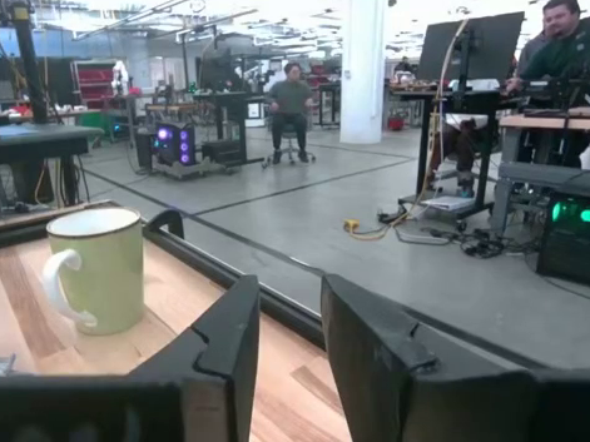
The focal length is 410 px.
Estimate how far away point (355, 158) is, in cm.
502.9
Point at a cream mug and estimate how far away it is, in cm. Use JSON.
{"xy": [94, 264], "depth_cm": 39.8}
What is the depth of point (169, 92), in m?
5.023
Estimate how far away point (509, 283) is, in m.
2.150
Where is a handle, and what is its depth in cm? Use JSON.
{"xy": [67, 258], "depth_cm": 38.5}
